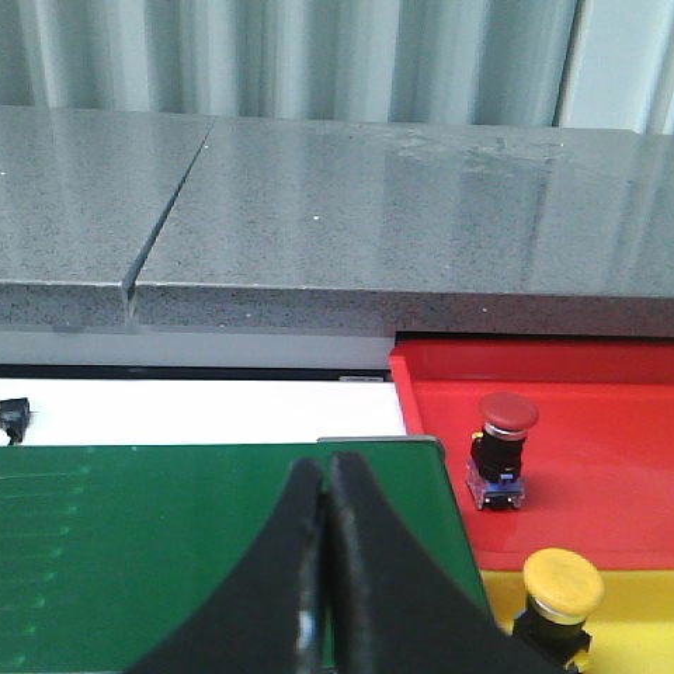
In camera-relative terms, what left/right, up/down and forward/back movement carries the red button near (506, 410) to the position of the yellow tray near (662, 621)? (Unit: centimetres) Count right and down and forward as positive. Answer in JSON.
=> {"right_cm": 7.6, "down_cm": 11.5, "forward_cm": -5.1}
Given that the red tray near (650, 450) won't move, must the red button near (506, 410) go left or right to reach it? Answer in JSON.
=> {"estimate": "right"}
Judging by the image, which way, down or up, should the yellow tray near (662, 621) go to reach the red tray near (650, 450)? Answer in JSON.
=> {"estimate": "up"}
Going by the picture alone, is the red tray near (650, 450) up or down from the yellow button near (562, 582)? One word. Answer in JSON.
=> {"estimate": "up"}
